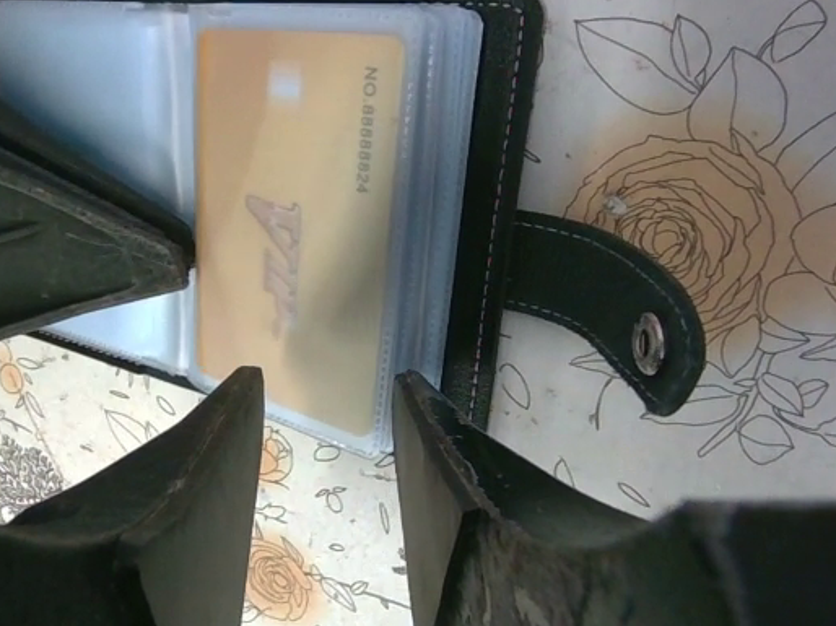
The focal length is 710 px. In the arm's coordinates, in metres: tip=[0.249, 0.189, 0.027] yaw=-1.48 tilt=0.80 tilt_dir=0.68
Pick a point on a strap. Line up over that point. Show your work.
Strap: at (584, 282)
Where the gripper would land: (346, 373)
Gap right in the image ~ 0.047 m
Gap up in the image ~ 0.023 m
Image right, in the arm's axes = (cos(yaw), sin(yaw)) = (cos(-1.48), sin(-1.48)) = (0.091, -0.996)
Image up, in the arm's axes = (-sin(yaw), cos(yaw)) = (0.996, 0.091)
Move = gap right * image right + gap up * image up = 0.047 * (0.091, -0.996) + 0.023 * (0.996, 0.091) = (0.027, -0.045) m
New position = tip + move = (0.249, 0.189) + (0.027, -0.045) = (0.276, 0.144) m
Distance to move = sqrt(0.027**2 + (-0.045)**2) = 0.052 m
Lined up before the move (within 0.02 m)? 0.052 >= 0.02, so no
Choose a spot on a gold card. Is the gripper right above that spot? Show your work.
Gold card: at (296, 121)
Where the gripper would land: (346, 373)
Gap right in the image ~ -0.011 m
Gap up in the image ~ 0.054 m
Image right, in the arm's axes = (cos(yaw), sin(yaw)) = (cos(-1.48), sin(-1.48)) = (0.091, -0.996)
Image up, in the arm's axes = (-sin(yaw), cos(yaw)) = (0.996, 0.091)
Move = gap right * image right + gap up * image up = -0.011 * (0.091, -0.996) + 0.054 * (0.996, 0.091) = (0.053, 0.016) m
New position = tip + move = (0.249, 0.189) + (0.053, 0.016) = (0.302, 0.205) m
Distance to move = sqrt(0.053**2 + 0.016**2) = 0.055 m
Lined up (within 0.02 m)? 0.055 >= 0.02, so no
